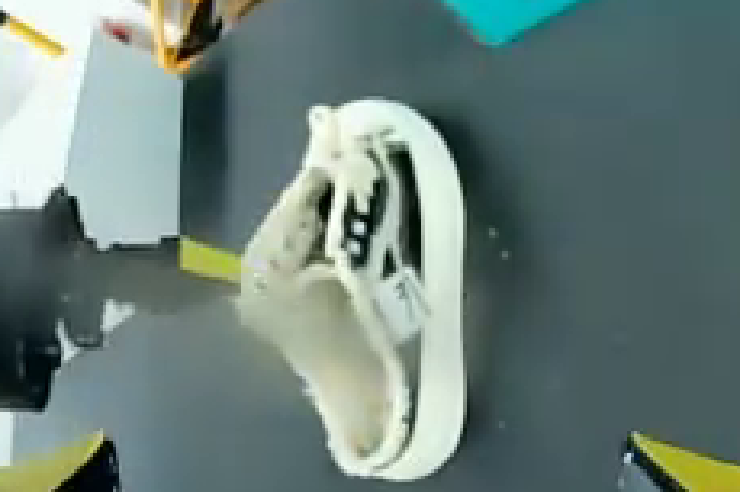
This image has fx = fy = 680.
[request] Would you mind estimating how wide the shoe at [352, 268] is?
[reply] Probably around 0.13 m.
[request] What is the depth value of the shoe at [352, 268]?
[reply] 0.37 m from the camera.
